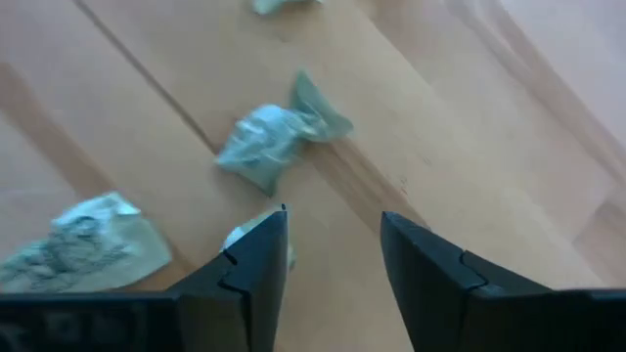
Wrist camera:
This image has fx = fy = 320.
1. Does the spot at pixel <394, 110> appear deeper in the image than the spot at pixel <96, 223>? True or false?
true
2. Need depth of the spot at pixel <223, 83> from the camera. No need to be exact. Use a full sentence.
The distance from the camera to the spot at pixel <223, 83> comes out to 12 cm.
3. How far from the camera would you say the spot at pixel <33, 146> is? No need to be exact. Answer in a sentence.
Measured from the camera, the spot at pixel <33, 146> is 11 cm away.
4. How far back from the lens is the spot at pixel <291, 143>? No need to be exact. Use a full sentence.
The distance from the camera to the spot at pixel <291, 143> comes out to 11 cm.
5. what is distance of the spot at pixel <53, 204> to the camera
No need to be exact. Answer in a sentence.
The depth at the spot at pixel <53, 204> is 11 cm.
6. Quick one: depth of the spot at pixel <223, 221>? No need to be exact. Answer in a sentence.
The estimated depth of the spot at pixel <223, 221> from the camera is 12 cm.
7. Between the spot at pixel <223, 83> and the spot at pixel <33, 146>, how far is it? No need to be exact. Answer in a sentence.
Measured in 3D, the distance from the spot at pixel <33, 146> to the spot at pixel <223, 83> is 7 cm.
